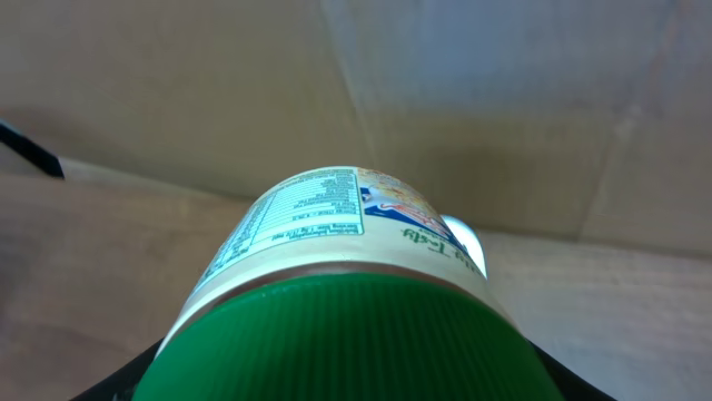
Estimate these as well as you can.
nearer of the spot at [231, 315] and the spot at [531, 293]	the spot at [231, 315]
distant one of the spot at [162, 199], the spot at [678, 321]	the spot at [162, 199]
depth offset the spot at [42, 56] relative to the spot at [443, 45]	137 mm
